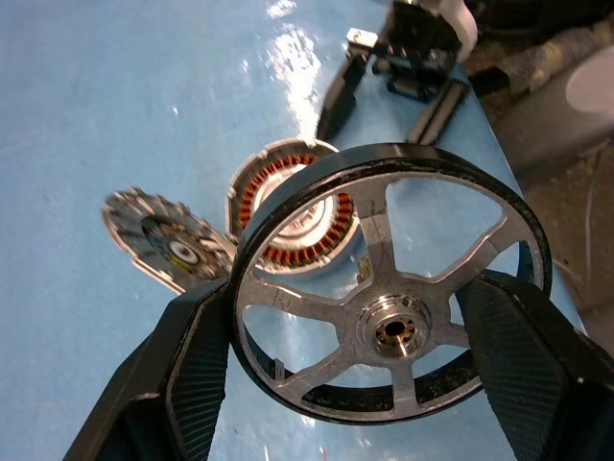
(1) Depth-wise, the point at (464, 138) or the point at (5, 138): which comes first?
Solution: The point at (464, 138)
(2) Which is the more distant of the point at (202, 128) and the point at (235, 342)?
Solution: The point at (202, 128)
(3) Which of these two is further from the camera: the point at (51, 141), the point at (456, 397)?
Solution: The point at (51, 141)
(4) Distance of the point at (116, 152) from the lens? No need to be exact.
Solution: 34 centimetres
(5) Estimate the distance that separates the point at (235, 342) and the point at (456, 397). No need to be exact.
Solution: 7 centimetres
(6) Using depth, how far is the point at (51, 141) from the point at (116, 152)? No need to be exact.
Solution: 8 centimetres
